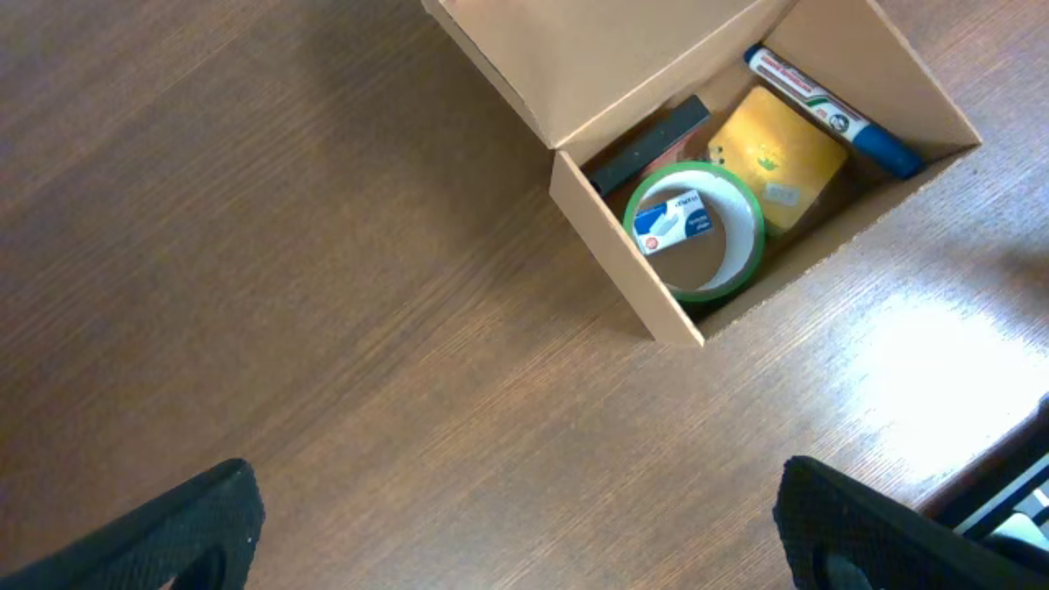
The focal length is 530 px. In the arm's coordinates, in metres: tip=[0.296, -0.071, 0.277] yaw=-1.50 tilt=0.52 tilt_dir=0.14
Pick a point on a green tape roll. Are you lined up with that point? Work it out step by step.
Green tape roll: at (746, 238)
Going straight down, the gripper lands at: (539, 368)
Gap right in the image ≈ 0.135 m
Gap up in the image ≈ 0.090 m
Image right, in the arm's axes = (cos(yaw), sin(yaw)) = (cos(-1.50), sin(-1.50)) = (0.071, -0.997)
Image up, in the arm's axes = (-sin(yaw), cos(yaw)) = (0.997, 0.071)
Move = gap right × image right + gap up × image up = 0.135 × (0.071, -0.997) + 0.090 × (0.997, 0.071) = (0.099, -0.128) m
Target = tip + move = (0.296, -0.071) + (0.099, -0.128) = (0.395, -0.199) m
Length of the move = √(0.099² + (-0.128)²) = 0.162 m
Lined up (within 0.02 m)? 0.162 ≥ 0.02, so no
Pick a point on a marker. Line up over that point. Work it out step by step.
Marker: at (820, 105)
Going straight down, the gripper lands at: (539, 368)
Gap right in the image ≈ 0.184 m
Gap up in the image ≈ 0.178 m
Image right, in the arm's axes = (cos(yaw), sin(yaw)) = (cos(-1.50), sin(-1.50)) = (0.071, -0.997)
Image up, in the arm's axes = (-sin(yaw), cos(yaw)) = (0.997, 0.071)
Move = gap right × image right + gap up × image up = 0.184 × (0.071, -0.997) + 0.178 × (0.997, 0.071) = (0.191, -0.171) m
Target = tip + move = (0.296, -0.071) + (0.191, -0.171) = (0.487, -0.242) m
Length of the move = √(0.191² + (-0.171)²) = 0.256 m
Lined up already (within 0.02 m)? 0.256 ≥ 0.02, so no
